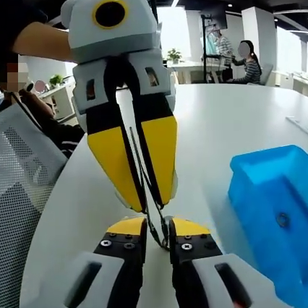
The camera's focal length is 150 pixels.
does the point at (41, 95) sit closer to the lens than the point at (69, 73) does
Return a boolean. true
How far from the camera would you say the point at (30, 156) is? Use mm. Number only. 207
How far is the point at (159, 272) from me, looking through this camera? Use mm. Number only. 106
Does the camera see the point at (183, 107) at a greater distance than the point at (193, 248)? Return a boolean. true
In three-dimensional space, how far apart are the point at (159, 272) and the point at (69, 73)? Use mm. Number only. 5095
